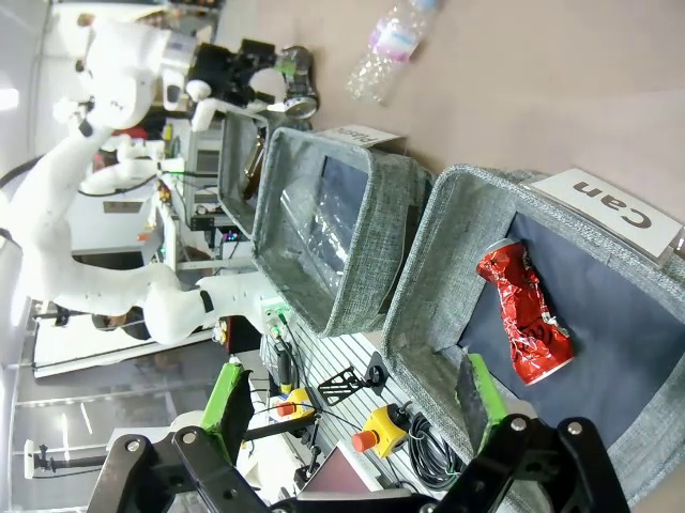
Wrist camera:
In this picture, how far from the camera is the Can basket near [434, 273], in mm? The Can basket near [434, 273] sits about 390 millimetres away.
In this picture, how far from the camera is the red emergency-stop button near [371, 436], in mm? The red emergency-stop button near [371, 436] sits about 685 millimetres away.
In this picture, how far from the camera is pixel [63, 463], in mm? Pixel [63, 463] sits about 510 millimetres away.
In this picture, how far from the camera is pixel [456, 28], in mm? Pixel [456, 28] sits about 374 millimetres away.
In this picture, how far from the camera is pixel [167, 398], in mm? Pixel [167, 398] sits about 3481 millimetres away.
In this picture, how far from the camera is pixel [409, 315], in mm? Pixel [409, 315] sits about 406 millimetres away.
